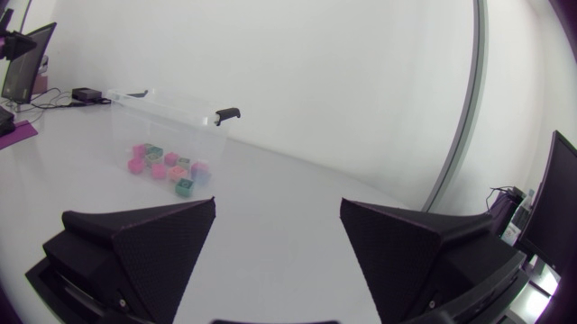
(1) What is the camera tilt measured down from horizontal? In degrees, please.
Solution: 20
